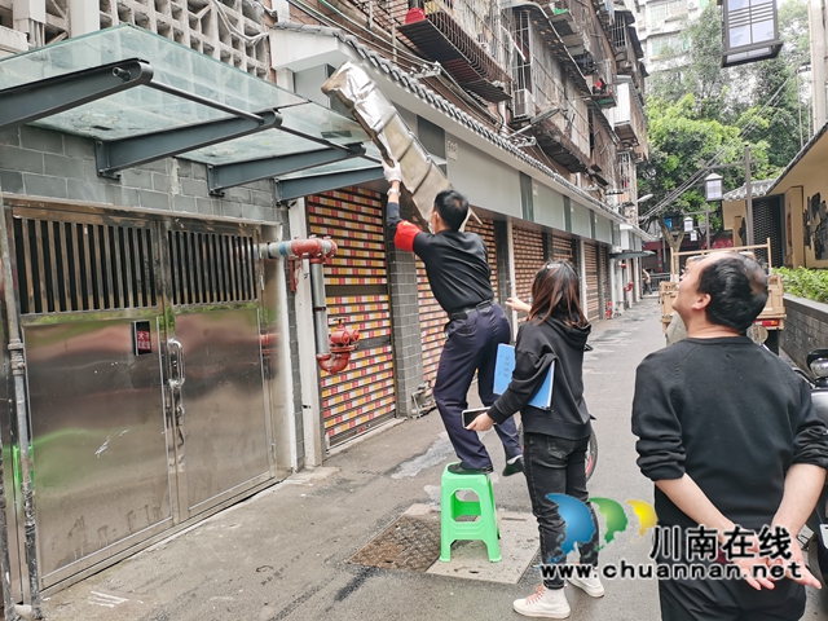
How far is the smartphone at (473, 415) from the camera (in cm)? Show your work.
Edges: (463, 427), (488, 407)
True span across the line of sight ≈ 14.2 cm
Apparent span = √((488 − 463)² + (427 − 407)²) = 32 px
Focal length ≈ 650 px
Depth = focal length × true span ÷ apparent span = 650 × 14.2 ÷ 32 = 288.4 cm
